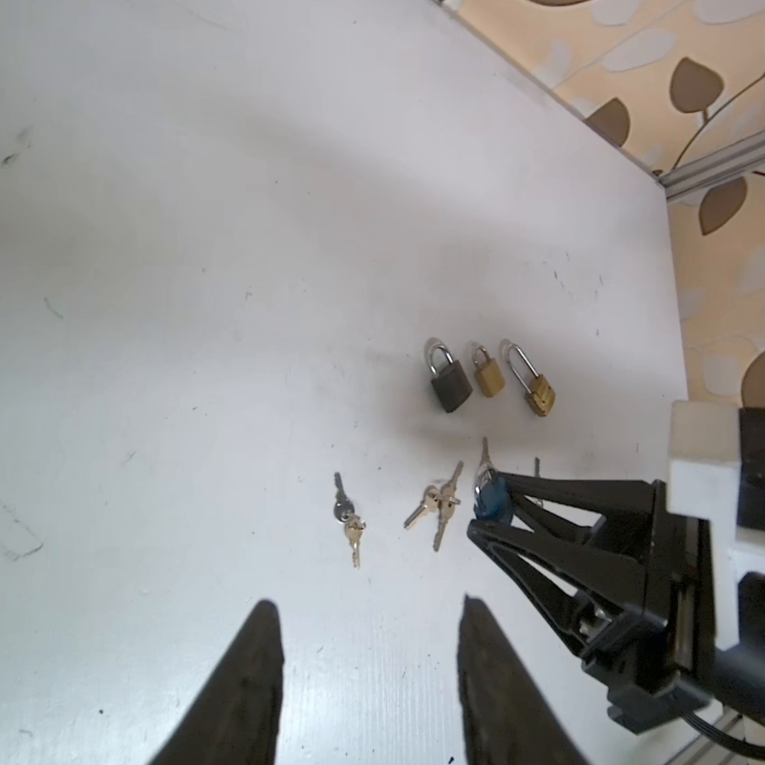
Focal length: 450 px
is the long-shackled brass padlock at <539, 395> on the left of the claw? Answer: nope
Toward which side of the frame must the long-shackled brass padlock at <539, 395> be moved to get to the small key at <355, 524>? Say left or right. Answer: left
Which horizontal way, in image terms, does the dark grey padlock at <453, 389> need to be moved to align with the gripper? Answer: left
Compared to the small key, is the long-shackled brass padlock at <539, 395> down or up on screen? Answer: up
